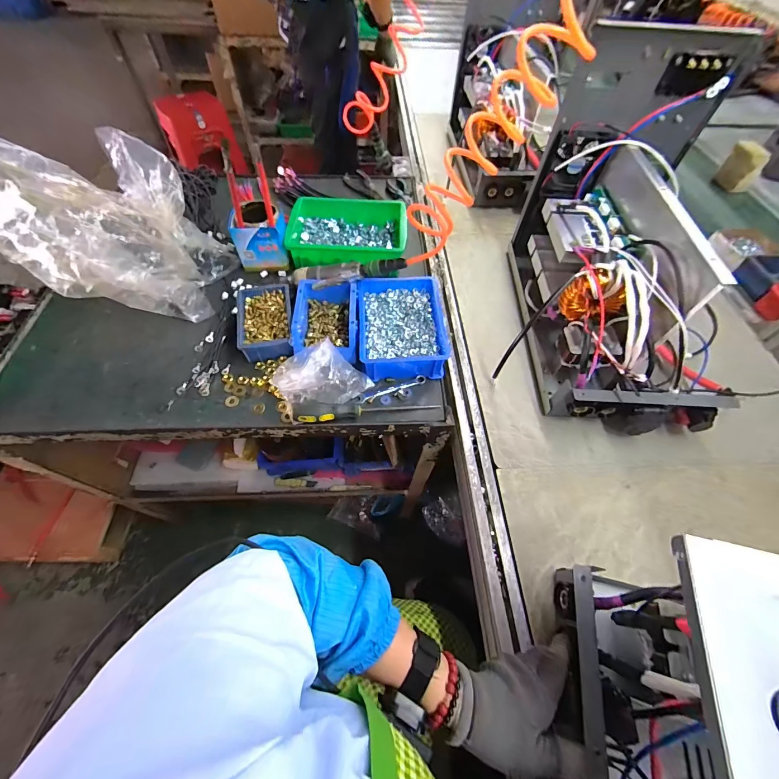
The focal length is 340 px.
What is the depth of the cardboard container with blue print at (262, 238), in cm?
71.6
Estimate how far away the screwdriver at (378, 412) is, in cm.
56.3
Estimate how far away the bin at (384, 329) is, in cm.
63.8
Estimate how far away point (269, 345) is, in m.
0.611
